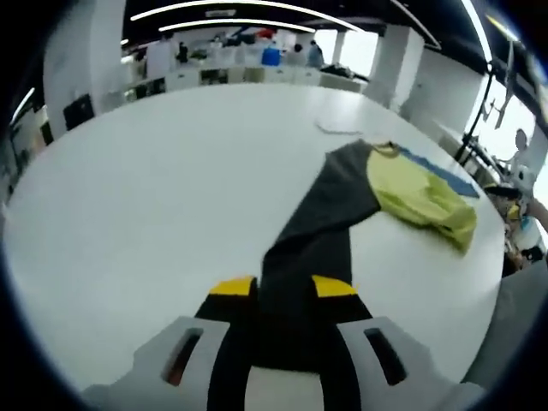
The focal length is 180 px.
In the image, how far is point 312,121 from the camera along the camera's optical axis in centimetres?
45.3

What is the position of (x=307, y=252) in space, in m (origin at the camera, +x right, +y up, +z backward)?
(0.029, -0.054, -0.187)

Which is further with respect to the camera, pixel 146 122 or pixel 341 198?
pixel 146 122

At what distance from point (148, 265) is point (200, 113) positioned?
0.424 m

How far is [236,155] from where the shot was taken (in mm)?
297

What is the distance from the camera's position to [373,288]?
16.3cm

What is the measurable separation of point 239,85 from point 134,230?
793 millimetres

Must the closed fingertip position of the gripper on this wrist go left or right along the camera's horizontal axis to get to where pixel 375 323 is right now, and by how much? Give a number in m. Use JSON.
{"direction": "right", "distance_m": 0.043}

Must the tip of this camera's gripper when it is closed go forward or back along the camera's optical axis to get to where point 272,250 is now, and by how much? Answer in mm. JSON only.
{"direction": "forward", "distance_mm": 59}

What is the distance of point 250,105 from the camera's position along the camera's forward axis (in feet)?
1.617

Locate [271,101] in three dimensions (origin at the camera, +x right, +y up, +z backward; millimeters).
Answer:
(-30, 332, -545)

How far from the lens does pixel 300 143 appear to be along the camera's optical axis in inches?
13.78

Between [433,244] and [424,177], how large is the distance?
8.17 inches

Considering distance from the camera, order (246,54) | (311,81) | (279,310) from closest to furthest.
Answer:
1. (279,310)
2. (246,54)
3. (311,81)

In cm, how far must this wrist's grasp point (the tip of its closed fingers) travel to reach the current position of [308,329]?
6.8

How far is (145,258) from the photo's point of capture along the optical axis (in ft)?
0.500

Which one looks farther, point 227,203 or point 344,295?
point 227,203

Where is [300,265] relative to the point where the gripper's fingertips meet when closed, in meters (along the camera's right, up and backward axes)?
(0.022, -0.014, -0.050)

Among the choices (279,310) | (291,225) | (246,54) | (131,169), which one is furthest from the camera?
(246,54)

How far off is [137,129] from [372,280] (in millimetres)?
601

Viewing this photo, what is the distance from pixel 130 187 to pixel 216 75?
483.6cm

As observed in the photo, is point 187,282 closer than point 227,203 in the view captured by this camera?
Yes

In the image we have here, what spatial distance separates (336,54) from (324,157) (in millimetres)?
5959

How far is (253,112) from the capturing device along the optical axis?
451 millimetres

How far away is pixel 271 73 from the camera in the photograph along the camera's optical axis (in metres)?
1.836

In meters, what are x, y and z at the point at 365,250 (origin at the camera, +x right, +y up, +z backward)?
(0.102, -0.060, -0.197)

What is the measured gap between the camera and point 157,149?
0.960ft
